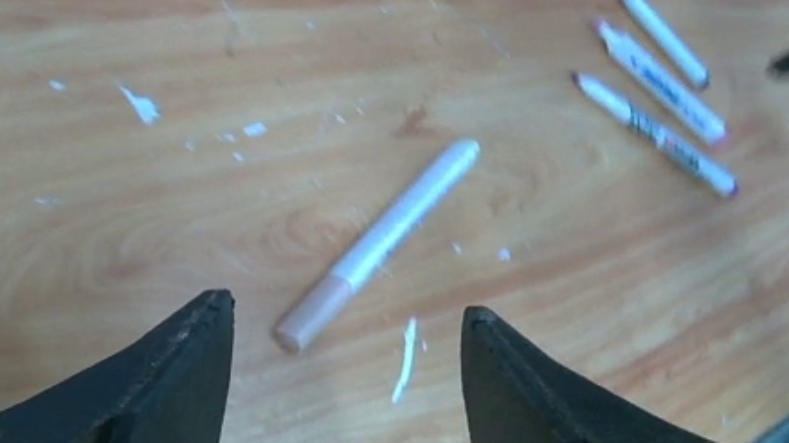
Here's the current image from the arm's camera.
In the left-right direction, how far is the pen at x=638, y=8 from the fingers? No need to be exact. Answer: 16 cm to the right
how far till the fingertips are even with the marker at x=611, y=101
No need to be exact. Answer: 20 cm
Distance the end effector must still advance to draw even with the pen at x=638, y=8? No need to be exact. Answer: 27 cm
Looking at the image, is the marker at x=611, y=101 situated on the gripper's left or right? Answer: right
